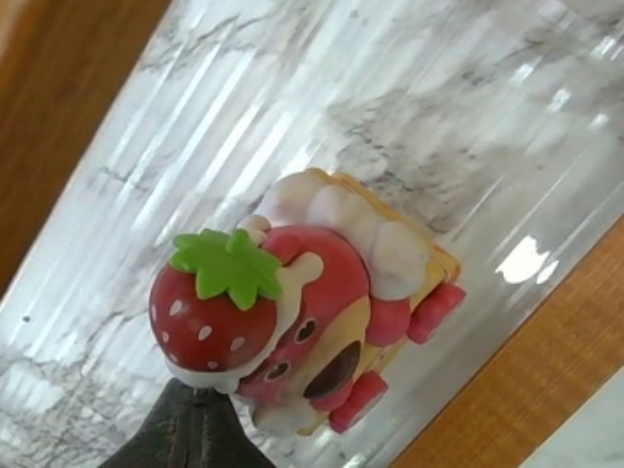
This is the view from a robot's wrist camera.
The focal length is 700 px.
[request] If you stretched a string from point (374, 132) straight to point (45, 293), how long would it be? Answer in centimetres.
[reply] 12.6cm
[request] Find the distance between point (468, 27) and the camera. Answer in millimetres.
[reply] 182mm
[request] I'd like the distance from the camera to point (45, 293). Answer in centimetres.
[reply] 23.4cm
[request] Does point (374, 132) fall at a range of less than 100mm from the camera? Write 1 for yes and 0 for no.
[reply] 0
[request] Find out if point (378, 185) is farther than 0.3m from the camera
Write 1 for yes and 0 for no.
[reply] 0
